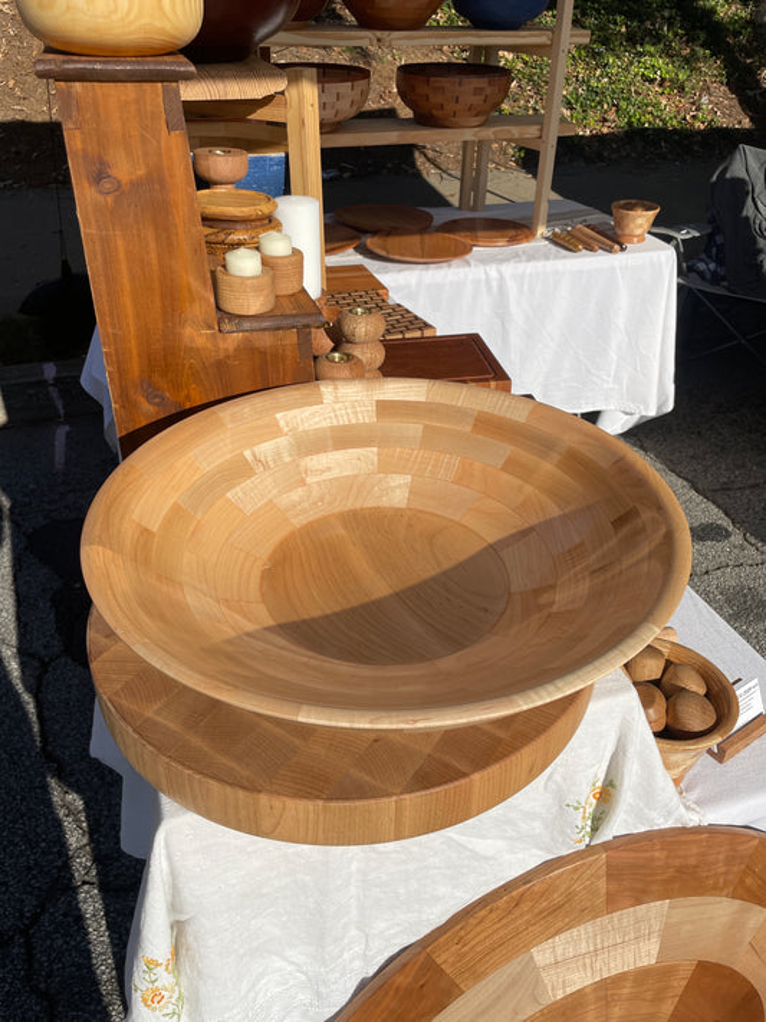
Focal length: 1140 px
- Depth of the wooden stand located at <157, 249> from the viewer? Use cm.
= 112
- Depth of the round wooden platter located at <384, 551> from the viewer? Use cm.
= 101
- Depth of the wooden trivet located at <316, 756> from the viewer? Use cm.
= 90
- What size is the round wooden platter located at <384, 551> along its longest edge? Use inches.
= 20
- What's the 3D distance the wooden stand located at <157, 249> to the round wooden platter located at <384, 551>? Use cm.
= 38
